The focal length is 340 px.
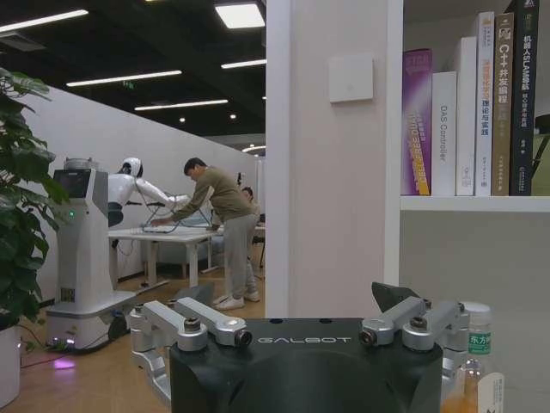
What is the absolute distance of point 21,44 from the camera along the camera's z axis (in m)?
5.954

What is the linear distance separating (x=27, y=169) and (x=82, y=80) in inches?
245.00

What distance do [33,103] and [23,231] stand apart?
7.056ft

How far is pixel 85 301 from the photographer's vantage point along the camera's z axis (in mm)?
2281

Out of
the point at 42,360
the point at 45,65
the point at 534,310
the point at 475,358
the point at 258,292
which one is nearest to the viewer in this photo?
the point at 475,358

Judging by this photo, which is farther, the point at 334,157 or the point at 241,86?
the point at 241,86

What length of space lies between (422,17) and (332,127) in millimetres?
247

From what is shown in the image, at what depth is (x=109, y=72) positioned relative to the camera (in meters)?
6.665

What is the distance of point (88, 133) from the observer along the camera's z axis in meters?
3.788

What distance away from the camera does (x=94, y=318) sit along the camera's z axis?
2297 millimetres

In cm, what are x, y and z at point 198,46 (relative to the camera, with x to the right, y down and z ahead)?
(-128.3, -277.9, 568.9)

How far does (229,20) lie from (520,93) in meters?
5.009

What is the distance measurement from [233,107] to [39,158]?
17.401 feet

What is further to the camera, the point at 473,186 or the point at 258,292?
the point at 258,292

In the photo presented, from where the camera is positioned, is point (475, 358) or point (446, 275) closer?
point (475, 358)

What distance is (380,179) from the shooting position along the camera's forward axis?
661 millimetres

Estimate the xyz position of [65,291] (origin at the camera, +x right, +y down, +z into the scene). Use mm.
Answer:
(-1432, 559, 2309)

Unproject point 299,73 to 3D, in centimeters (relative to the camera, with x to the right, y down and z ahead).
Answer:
(5.4, -28.6, 70.4)

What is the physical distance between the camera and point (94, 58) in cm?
652.9

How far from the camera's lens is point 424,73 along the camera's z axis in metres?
0.461

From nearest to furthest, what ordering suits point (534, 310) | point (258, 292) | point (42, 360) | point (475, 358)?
point (475, 358)
point (534, 310)
point (42, 360)
point (258, 292)

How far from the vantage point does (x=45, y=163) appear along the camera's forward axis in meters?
1.730

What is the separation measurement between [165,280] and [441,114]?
166.44 inches
